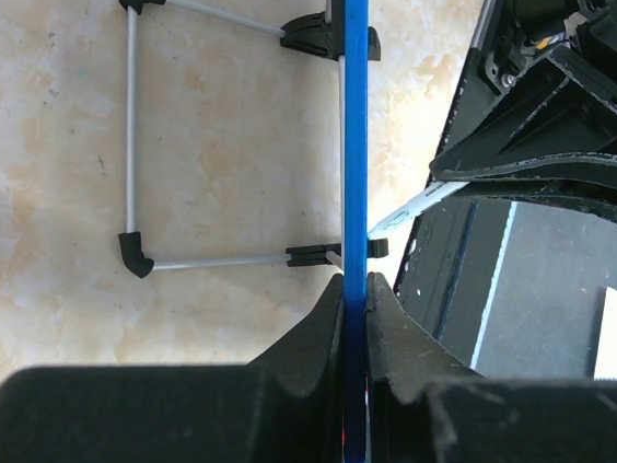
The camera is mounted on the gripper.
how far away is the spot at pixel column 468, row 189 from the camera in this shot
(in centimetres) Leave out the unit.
24.3

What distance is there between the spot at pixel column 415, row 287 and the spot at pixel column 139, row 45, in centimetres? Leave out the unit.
26.9

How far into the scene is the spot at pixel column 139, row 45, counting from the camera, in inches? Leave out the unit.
10.5

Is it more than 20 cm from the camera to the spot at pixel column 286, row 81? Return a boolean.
True

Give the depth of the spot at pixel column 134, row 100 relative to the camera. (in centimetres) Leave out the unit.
26.5

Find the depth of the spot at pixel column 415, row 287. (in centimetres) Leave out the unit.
39.5

